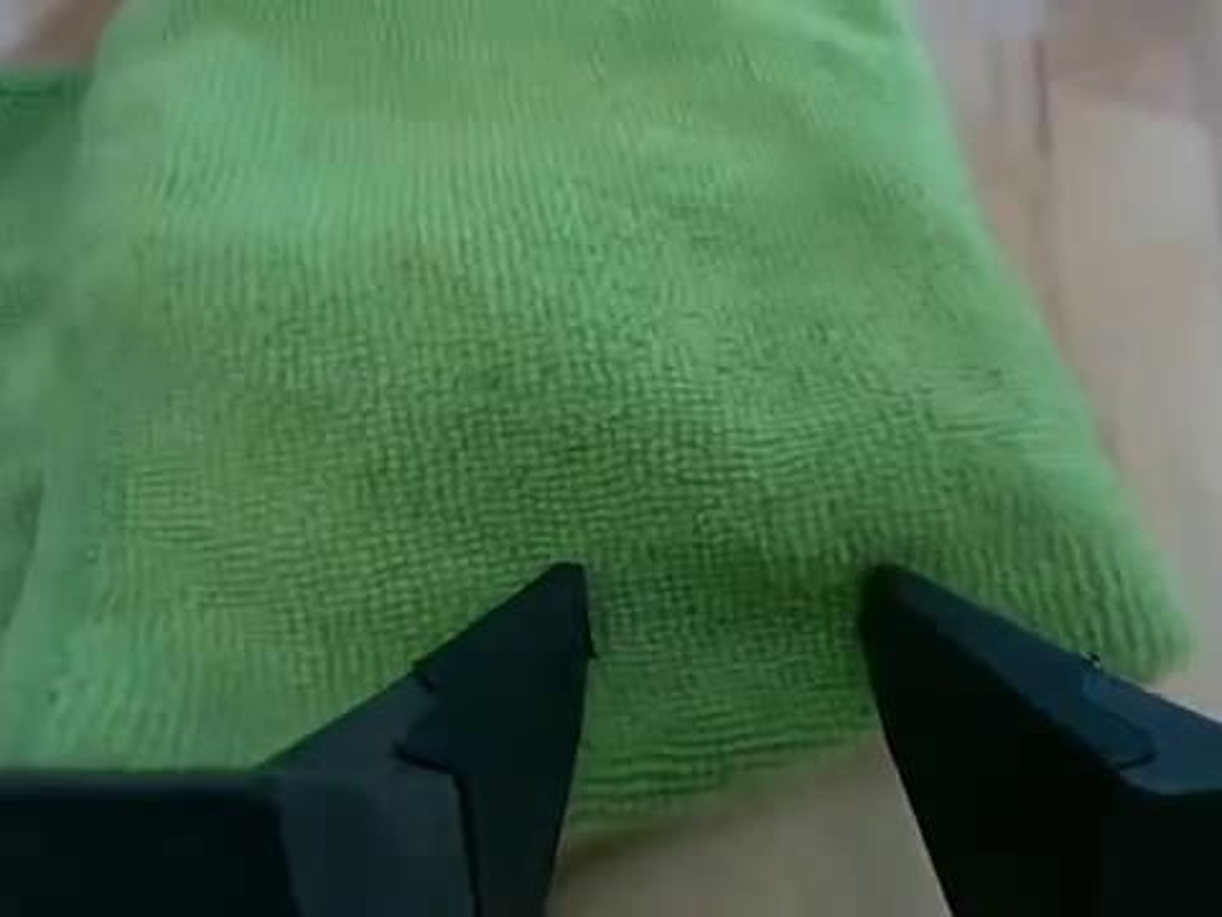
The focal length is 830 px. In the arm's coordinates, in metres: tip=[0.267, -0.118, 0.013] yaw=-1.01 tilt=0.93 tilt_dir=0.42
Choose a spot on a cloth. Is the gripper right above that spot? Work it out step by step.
Cloth: pixel (444, 294)
Spot straight below the gripper: (734, 610)
Error right in the picture ≈ -0.044 m
Error up in the picture ≈ 0.042 m
Picture right, in the arm's axes = (cos(yaw), sin(yaw)) = (cos(-1.01), sin(-1.01)) = (0.532, -0.847)
Picture up, in the arm's axes = (-sin(yaw), cos(yaw)) = (0.847, 0.532)
Move = error right × picture right + error up × picture up = -0.044 × (0.532, -0.847) + 0.042 × (0.847, 0.532) = (0.012, 0.060) m
Target = tip + move = (0.267, -0.118) + (0.012, 0.060) = (0.279, -0.058) m
Length of the move = √(0.012² + 0.060²) = 0.061 m
Lined up (within 0.02 m)? 0.061 ≥ 0.02, so no
